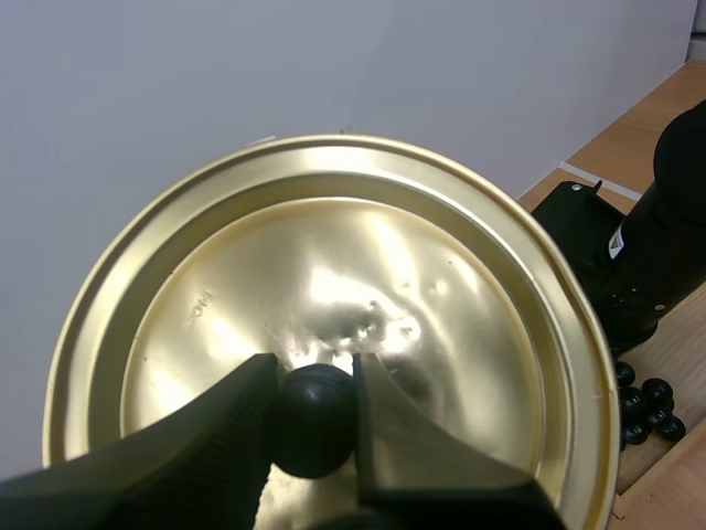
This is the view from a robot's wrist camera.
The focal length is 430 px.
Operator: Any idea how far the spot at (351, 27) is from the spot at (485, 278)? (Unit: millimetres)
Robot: 276 millimetres
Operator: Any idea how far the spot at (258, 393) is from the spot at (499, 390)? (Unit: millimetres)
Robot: 76 millimetres
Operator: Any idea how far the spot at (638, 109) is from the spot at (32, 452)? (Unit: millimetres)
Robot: 815 millimetres
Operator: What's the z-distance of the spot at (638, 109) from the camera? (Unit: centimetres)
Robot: 59.9 centimetres
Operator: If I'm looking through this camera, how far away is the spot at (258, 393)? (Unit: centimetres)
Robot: 10.4 centimetres
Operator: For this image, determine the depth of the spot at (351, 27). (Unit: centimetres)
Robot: 33.4 centimetres
